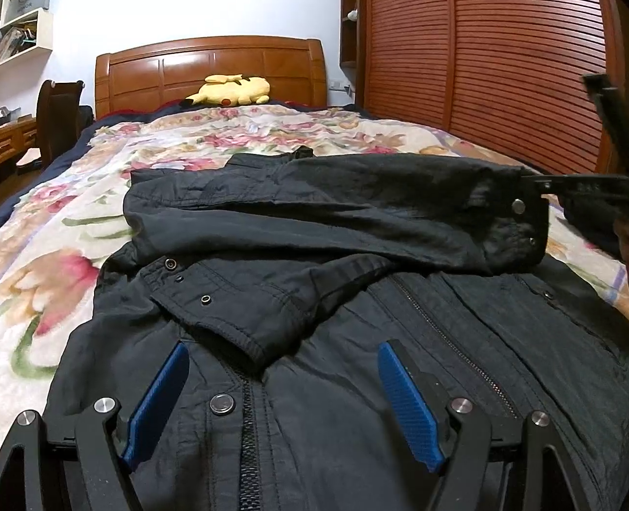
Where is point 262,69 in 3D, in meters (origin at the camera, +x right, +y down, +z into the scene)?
(-0.283, -1.133, 1.567)

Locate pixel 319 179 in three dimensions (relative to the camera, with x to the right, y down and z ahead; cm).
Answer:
(0.5, -7.2, 28.3)

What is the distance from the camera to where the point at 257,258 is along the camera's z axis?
235 mm

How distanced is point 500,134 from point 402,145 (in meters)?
0.394

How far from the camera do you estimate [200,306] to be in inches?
7.54

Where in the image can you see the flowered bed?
[22,282]

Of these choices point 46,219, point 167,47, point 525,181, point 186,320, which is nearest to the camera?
point 186,320

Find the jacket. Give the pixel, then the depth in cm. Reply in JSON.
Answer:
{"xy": [339, 428], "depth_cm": 12.8}

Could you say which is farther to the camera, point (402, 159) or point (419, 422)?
point (402, 159)

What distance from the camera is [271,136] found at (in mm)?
876

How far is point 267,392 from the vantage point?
14.8 cm

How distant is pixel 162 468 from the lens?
98 millimetres

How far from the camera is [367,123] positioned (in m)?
1.064

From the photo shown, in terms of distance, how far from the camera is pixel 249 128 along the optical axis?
39.81 inches

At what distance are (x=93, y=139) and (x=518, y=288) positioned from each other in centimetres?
149.4

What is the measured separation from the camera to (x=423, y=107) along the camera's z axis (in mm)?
1138

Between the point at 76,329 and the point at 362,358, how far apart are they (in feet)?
0.621

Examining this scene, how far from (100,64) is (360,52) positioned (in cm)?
150.7

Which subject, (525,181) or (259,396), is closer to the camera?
(259,396)
